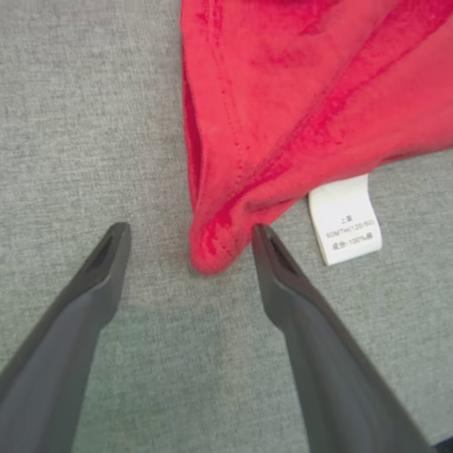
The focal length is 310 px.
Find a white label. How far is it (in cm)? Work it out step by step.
Location: (342, 212)
Edges: (336, 181), (353, 257)
Size in pixels = √((353 − 336)² + (257 − 181)²) = 78 px
Real size ≈ 3.0 cm
Depth = focal length × real size / size in pixels = 310 × 3.0 / 78 = 11.9 cm
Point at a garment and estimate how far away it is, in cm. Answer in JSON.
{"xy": [340, 85], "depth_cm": 13.1}
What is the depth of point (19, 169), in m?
0.104
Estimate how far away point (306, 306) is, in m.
0.073
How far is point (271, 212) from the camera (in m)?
0.116
